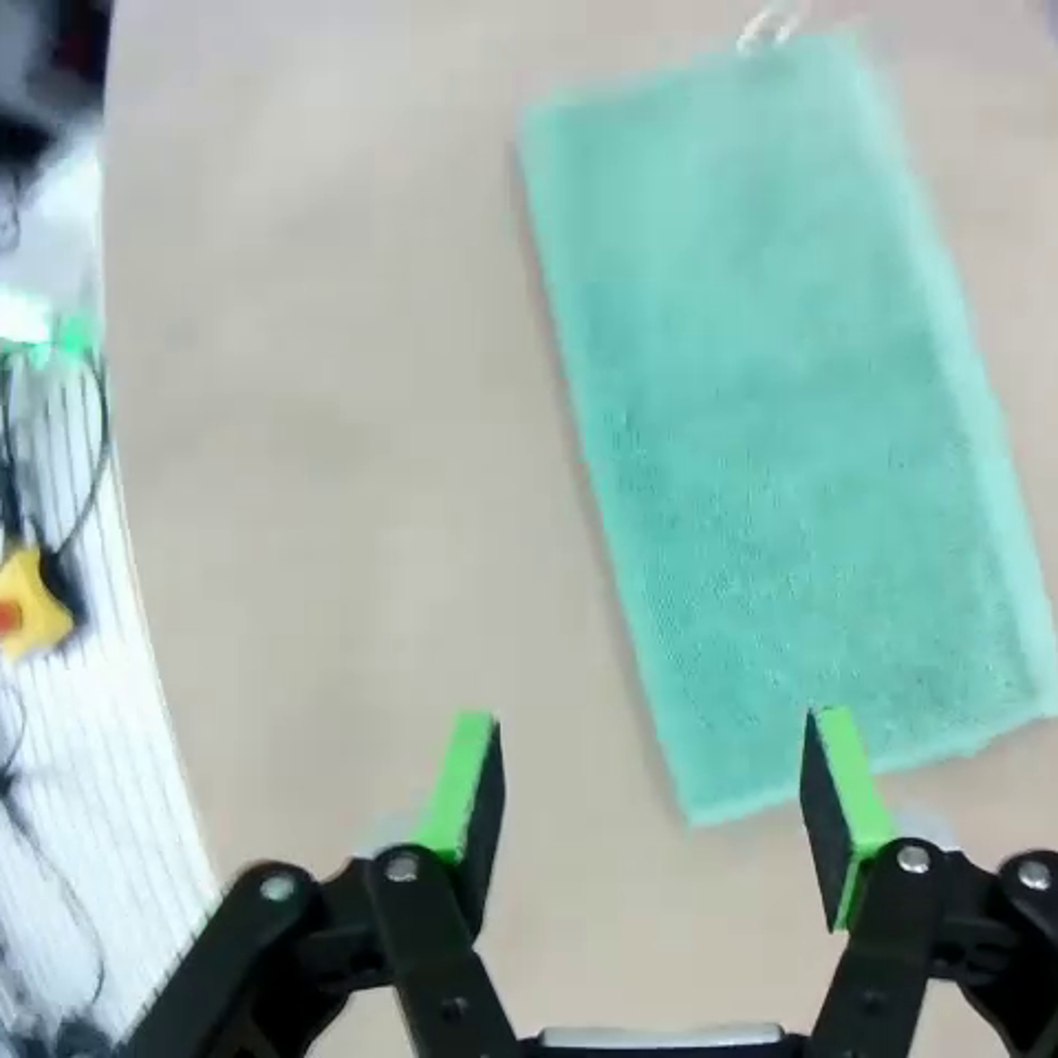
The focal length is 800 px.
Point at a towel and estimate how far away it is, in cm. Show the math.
Position in the image: (787, 397)
Opposite edges: (589, 470), (984, 369)
Apparent size = √((984 − 589)² + (470 − 369)²) = 408 px
Physical size ≈ 19.0 cm
Distance from the camera = focal length × physical size / apparent size = 800 × 19.0 / 408 = 37.3 cm
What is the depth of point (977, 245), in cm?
33.8
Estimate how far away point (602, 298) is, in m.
0.37
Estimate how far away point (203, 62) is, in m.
0.43
